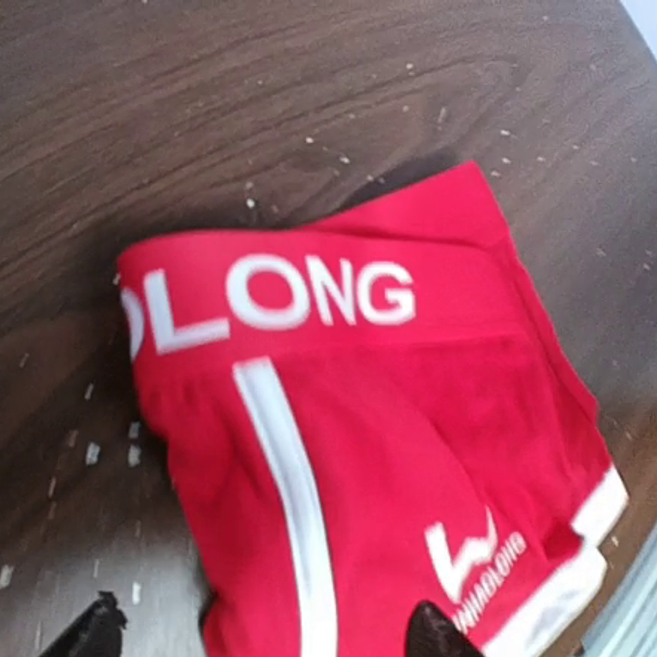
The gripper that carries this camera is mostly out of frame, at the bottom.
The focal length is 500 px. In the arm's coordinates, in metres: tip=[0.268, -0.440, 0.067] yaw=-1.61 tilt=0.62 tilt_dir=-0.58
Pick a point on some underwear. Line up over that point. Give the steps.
Underwear: at (366, 400)
Where the gripper would land: (221, 577)
Offset right in the picture: about 0.040 m
Offset up in the picture: about 0.048 m
Picture right, in the arm's axes = (cos(yaw), sin(yaw)) = (cos(-1.61), sin(-1.61)) = (-0.039, -0.999)
Picture up, in the arm's axes = (-sin(yaw), cos(yaw)) = (0.999, -0.039)
Move = offset right * picture right + offset up * picture up = 0.040 * (-0.039, -0.999) + 0.048 * (0.999, -0.039) = (0.046, -0.042) m
Goal = tip + move = (0.268, -0.440) + (0.046, -0.042) = (0.314, -0.482) m
Length of the move = sqrt(0.046^2 + (-0.042)^2) = 0.062 m
Lined up already (within 0.02 m)? 0.062 >= 0.02, so no
